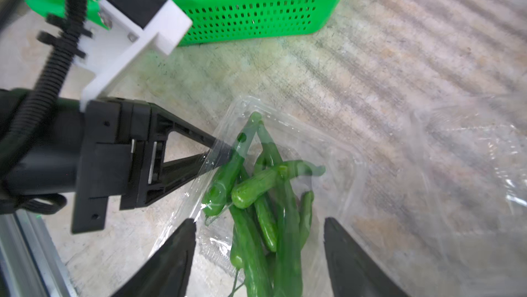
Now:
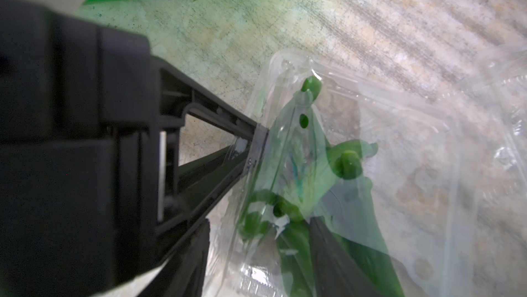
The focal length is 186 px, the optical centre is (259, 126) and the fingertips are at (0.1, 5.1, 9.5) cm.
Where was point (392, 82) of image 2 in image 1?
[360, 118]
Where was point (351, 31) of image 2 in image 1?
[331, 75]
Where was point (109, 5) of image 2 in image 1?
[162, 51]
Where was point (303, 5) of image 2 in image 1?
[294, 54]
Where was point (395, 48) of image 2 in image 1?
[368, 91]
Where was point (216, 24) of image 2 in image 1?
[228, 66]
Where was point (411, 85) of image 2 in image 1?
[378, 123]
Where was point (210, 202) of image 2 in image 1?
[179, 182]
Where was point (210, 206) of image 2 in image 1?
[180, 184]
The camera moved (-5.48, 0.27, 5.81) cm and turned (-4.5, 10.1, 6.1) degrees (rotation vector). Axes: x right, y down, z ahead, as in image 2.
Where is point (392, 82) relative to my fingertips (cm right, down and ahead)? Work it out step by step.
Match in image 1: (360, 118)
Lens distortion: small
Corrected for the turn = (360, 118) rotated by (4.5, -10.1, -6.1) degrees = (320, 96)
Parallax in x = 320 - 392 = -72 px
Pixels from centre = 320 - 259 = 61 px
Depth = (focal length * move right - pixels from centre * move ahead) / parallax = (186 * (-5.48) - 61 * 5.81) / (-72) = (-1019.28 - 354.41) / (-72) = -1373.69 / (-72) = 19.1 cm
Right of the camera: about 13.7 cm
Down from the camera: about -4.2 cm
Offset = (right, down, depth) - fingertips = (13.7, -4.2, 19.1) - (0.1, 5.1, 9.5) = (13.6, -9.3, 9.6) cm
Would the fingertips close on that exact spot? no
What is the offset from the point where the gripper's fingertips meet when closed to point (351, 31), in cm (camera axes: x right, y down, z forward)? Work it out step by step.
Match in image 1: (331, 75)
Lens distortion: small
Corrected for the turn = (331, 75) rotated by (4.5, -10.1, -6.1) degrees = (290, 56)
Parallax in x = 290 - 351 = -61 px
Pixels from centre = 290 - 259 = 31 px
Depth = (focal length * move right - pixels from centre * move ahead) / parallax = (186 * (-5.48) - 31 * 5.81) / (-61) = (-1019.28 - 180.11) / (-61) = -1199.39 / (-61) = 19.7 cm
Right of the camera: about 9.8 cm
Down from the camera: about -9.4 cm
Offset = (right, down, depth) - fingertips = (9.8, -9.4, 19.7) - (0.1, 5.1, 9.5) = (9.7, -14.5, 10.2) cm
Would the fingertips close on that exact spot? no
